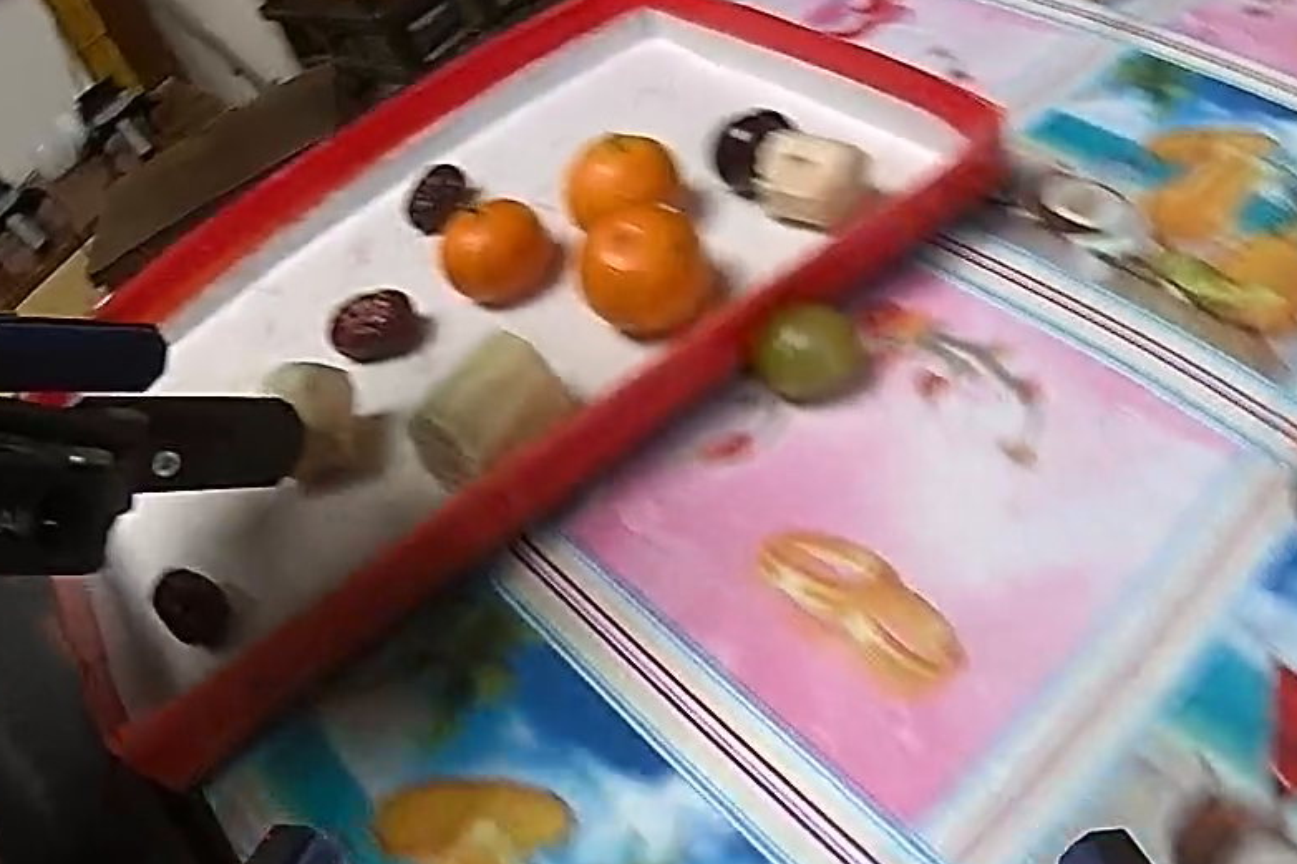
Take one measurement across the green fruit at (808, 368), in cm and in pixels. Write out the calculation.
Real span ≈ 2.6 cm
Edges: (794, 404), (834, 309)
Span in pixels = √((834 - 794)² + (404 - 309)²) = 103 px
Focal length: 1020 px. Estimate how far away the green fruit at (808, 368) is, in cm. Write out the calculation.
Depth = focal length × real span / span in pixels = 1020 × 2.6 / 103 = 25.7 cm
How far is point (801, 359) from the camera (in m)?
0.251
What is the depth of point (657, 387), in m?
0.245
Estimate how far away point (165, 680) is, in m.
0.258
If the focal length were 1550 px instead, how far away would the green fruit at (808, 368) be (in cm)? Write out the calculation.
Depth = focal length × real span / span in pixels = 1550 × 2.6 / 103 = 39.1 cm
